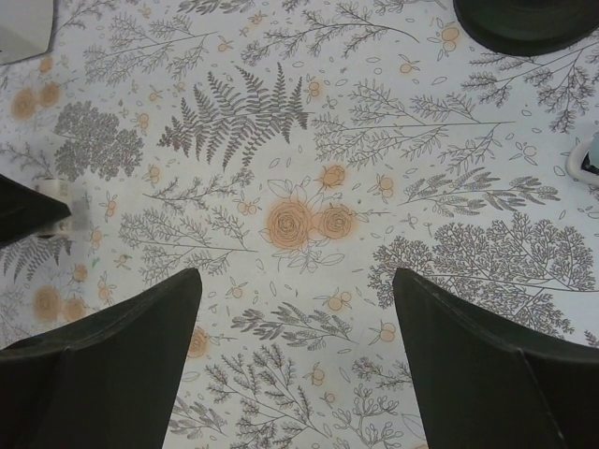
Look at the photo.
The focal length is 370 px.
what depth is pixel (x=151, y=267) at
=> 0.359 meters.
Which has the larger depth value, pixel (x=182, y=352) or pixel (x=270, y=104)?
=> Pixel (x=270, y=104).
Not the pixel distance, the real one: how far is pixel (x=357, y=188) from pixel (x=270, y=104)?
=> 0.113 meters.
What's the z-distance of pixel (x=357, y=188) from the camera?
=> 0.305 meters.
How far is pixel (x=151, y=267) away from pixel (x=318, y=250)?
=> 0.170 meters.
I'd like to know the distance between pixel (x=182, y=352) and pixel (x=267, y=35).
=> 0.311 meters.
